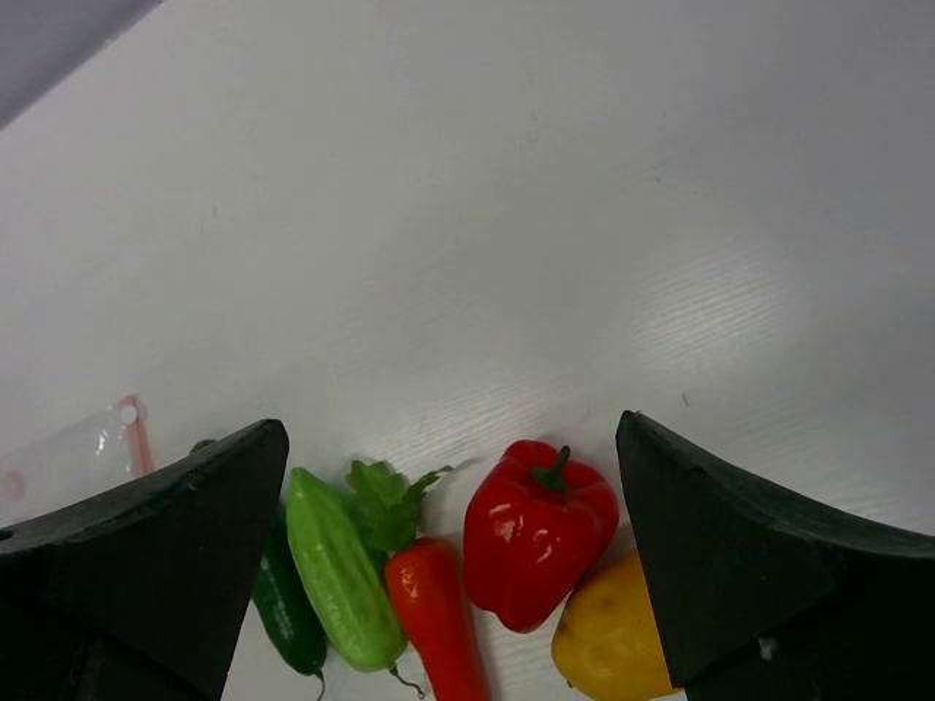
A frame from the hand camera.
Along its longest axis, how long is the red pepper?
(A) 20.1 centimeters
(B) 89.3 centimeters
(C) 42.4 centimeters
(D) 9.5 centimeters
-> (D)
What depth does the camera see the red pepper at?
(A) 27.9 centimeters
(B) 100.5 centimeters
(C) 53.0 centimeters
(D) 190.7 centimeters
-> (A)
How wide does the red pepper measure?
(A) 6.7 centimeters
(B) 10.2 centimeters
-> (A)
